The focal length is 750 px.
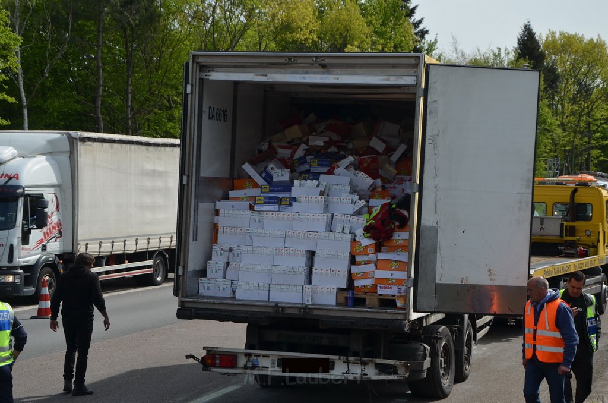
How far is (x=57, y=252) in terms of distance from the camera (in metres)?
16.3

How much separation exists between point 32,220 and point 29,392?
7763 mm

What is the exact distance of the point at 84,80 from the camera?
37.5 m

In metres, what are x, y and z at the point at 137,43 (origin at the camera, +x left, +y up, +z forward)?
(7.92, 7.52, 35.78)

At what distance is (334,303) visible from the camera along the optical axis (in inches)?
290

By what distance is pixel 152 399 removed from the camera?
800cm

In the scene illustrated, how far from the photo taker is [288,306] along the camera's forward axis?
729 cm

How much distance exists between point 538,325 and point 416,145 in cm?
194

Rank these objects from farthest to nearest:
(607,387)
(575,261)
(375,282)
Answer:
(575,261) > (607,387) > (375,282)

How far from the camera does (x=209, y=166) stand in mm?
8086

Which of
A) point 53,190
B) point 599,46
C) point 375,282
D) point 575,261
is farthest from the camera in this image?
point 599,46

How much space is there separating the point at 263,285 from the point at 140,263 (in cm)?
1199

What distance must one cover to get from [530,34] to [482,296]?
66.1 metres

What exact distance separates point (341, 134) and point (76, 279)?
11.6 ft

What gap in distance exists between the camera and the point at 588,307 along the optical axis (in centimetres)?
688

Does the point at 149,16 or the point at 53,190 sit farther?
the point at 149,16

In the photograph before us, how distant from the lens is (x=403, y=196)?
24.8 feet

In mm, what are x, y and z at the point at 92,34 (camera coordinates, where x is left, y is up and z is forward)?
(10277, 8115, 36531)

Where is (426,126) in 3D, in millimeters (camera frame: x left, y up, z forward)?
(-1142, 700, 7008)

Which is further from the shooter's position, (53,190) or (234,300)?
(53,190)

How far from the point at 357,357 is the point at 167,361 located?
3.82 meters

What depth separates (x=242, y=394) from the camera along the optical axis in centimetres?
834

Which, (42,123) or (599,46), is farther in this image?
(599,46)
